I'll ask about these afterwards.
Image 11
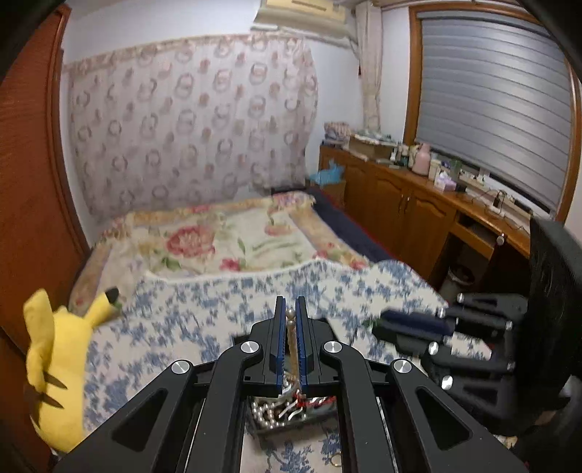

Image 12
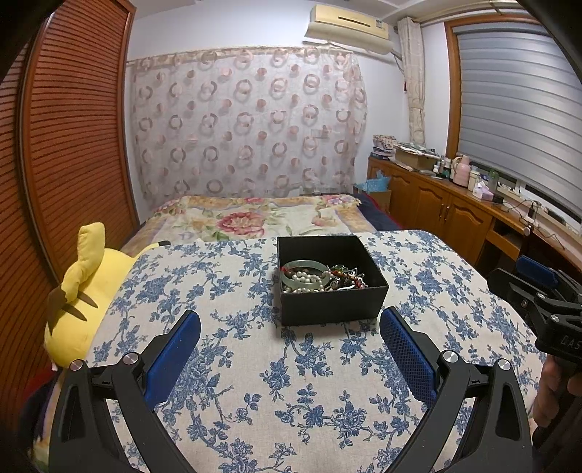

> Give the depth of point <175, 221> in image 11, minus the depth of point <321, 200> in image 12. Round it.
-0.3 metres
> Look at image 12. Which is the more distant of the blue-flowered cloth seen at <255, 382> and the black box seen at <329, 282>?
the black box
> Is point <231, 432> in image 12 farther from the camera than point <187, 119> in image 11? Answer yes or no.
no
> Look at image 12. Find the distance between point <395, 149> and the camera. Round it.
approx. 1.8 metres
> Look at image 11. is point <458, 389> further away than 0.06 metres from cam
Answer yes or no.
yes
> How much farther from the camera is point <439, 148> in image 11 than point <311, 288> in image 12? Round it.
1.1 metres
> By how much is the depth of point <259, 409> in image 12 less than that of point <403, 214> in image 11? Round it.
1.2 metres
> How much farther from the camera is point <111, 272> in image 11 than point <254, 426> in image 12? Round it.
0.6 metres
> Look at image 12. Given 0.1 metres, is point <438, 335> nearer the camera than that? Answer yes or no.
no
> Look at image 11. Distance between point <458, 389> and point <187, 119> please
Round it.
approx. 2.1 metres
